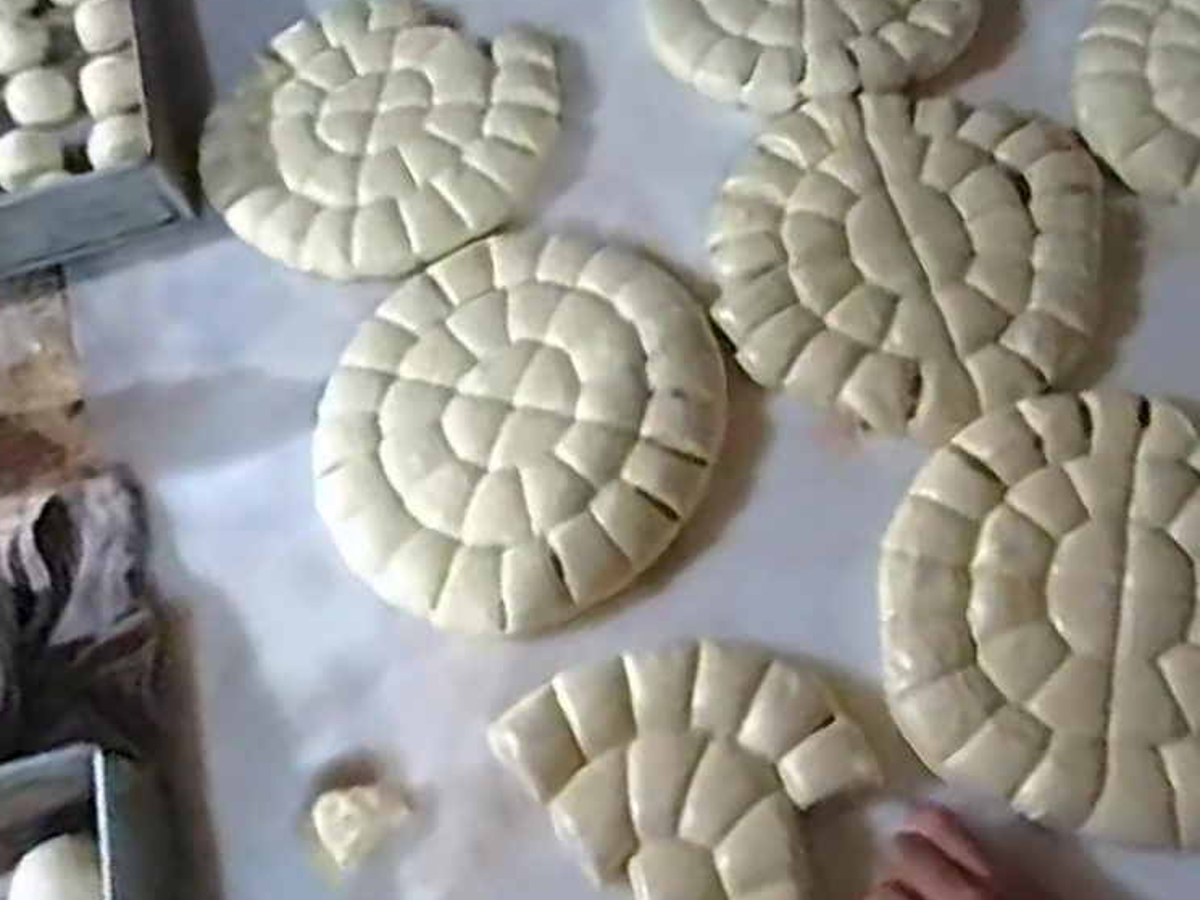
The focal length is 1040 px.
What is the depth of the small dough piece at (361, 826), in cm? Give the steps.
Edges: (325, 855), (400, 789)
Physical span ≈ 5.4 cm
Span in the image = √((400 − 325)² + (855 − 789)²) = 100 px
Depth = focal length × physical span / span in the image = 1040 × 5.4 / 100 = 56.2 cm
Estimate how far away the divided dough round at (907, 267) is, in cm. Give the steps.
Edges: (710, 267), (1104, 267)
Physical span ≈ 27.0 cm
Span in the image = 1104 − 710 = 394 px
Depth = focal length × physical span / span in the image = 1040 × 27.0 / 394 = 71.3 cm
